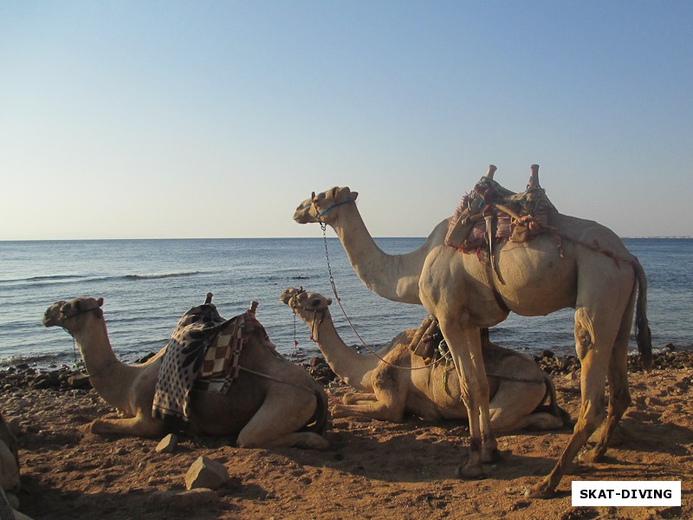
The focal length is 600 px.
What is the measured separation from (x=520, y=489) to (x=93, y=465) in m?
4.25

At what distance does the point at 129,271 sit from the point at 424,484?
49389 millimetres

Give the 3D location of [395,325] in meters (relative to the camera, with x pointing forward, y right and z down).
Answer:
(20.70, 1.69, 2.26)

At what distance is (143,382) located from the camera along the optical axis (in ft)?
23.5

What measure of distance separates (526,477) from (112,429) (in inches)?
188

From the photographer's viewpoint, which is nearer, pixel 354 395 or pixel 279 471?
pixel 279 471

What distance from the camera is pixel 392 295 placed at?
6.41 m

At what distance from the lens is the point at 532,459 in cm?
591

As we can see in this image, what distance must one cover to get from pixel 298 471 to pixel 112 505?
1701 millimetres

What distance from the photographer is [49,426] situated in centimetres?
784

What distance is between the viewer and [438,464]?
6.09 metres

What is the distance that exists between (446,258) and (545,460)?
2192mm

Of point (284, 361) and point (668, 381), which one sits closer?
point (284, 361)

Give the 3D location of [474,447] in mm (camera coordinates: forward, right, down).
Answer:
(5711, 1219, 1790)

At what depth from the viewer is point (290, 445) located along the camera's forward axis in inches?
259

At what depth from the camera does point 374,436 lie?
23.9 feet

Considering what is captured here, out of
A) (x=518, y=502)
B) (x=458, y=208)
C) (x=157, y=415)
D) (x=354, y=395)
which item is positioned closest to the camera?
(x=518, y=502)

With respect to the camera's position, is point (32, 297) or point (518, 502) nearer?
point (518, 502)

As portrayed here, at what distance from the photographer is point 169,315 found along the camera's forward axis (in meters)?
23.0

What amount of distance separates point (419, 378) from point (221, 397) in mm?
2602

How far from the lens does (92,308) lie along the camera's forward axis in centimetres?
765

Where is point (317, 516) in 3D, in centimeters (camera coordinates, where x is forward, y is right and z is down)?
(468, -23, 201)

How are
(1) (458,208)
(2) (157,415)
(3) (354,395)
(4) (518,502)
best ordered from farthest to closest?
1. (3) (354,395)
2. (2) (157,415)
3. (1) (458,208)
4. (4) (518,502)
